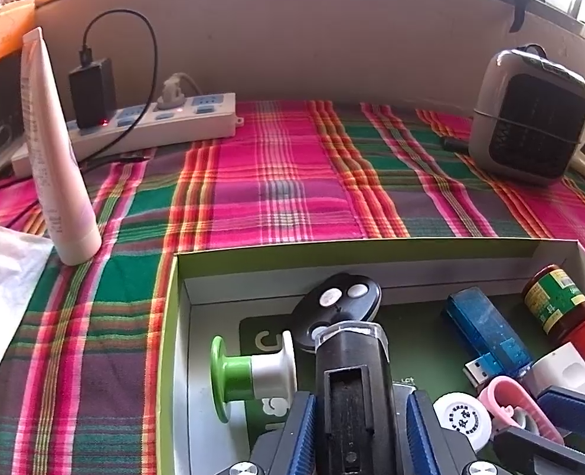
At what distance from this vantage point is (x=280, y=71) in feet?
1.513

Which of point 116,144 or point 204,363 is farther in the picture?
point 116,144

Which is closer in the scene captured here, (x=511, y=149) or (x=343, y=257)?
(x=343, y=257)

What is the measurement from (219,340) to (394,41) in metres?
0.456

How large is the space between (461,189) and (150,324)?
262 millimetres

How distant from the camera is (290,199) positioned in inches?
10.28

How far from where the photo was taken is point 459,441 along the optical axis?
3.00 inches

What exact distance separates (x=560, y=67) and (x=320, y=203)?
0.900ft

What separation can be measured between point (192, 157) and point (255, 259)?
18.1cm

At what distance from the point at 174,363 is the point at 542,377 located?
165mm

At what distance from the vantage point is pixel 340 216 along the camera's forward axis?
24.8cm

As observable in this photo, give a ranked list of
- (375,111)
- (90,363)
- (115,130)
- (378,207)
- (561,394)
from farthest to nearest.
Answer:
1. (375,111)
2. (115,130)
3. (378,207)
4. (90,363)
5. (561,394)

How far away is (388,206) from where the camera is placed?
0.261 m

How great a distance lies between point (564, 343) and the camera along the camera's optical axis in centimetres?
14.7

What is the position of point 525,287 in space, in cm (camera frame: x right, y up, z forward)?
(13.2, -2.4, 17.5)

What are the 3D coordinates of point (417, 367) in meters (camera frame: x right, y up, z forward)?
(0.058, -0.060, 0.154)

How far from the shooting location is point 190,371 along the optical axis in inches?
5.99

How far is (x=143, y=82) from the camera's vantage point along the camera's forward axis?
46.0 centimetres

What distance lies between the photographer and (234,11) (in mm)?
414

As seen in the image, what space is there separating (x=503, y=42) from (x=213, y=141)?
16.45 inches

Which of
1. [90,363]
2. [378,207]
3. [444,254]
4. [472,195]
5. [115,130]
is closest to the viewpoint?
[90,363]

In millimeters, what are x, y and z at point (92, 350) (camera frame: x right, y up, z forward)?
(-105, -51, 160)

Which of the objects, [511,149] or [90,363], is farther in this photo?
[511,149]
